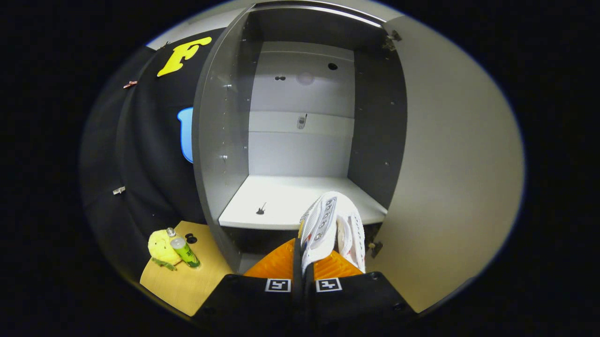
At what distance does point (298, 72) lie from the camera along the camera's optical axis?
1.357ft

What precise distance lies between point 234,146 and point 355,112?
41.0 centimetres

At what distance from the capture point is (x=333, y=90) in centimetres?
44.9

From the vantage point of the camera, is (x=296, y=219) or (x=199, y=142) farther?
(x=296, y=219)

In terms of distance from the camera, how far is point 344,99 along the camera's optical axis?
46.4 centimetres

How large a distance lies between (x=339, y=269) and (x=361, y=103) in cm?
52.1

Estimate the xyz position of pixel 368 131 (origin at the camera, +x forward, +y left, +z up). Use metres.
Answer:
(0.416, -0.193, 0.148)

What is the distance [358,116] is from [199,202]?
73.5 centimetres

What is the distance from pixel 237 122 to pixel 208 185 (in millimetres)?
213

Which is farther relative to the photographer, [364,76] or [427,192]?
[364,76]

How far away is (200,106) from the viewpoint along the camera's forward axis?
16.9 centimetres

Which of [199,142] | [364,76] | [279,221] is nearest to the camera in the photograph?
[199,142]

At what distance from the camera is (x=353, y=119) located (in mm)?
487

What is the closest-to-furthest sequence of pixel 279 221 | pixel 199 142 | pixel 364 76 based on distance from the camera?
pixel 199 142 < pixel 279 221 < pixel 364 76

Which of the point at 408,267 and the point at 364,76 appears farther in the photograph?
the point at 364,76

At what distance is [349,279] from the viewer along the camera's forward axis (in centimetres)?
6.4

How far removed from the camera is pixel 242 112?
0.372 metres

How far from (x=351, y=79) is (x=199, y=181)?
0.583 meters

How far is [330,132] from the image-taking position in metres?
0.495

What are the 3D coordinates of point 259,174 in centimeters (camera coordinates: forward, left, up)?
(51.9, 15.4, -0.1)

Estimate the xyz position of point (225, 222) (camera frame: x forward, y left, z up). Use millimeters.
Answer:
(251, 149, -103)

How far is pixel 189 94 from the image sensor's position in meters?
0.399

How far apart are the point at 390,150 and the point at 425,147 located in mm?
119
